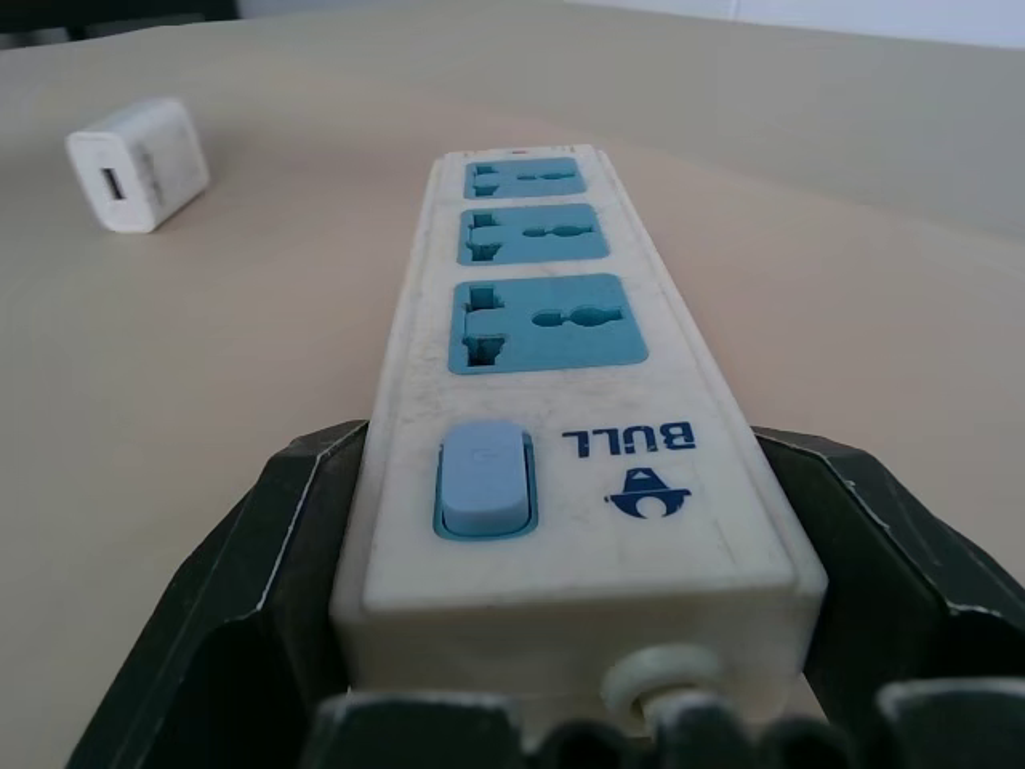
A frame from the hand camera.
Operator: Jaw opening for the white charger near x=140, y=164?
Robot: Something like 49 mm.
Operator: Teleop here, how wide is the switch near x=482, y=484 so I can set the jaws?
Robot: Looks like 10 mm.
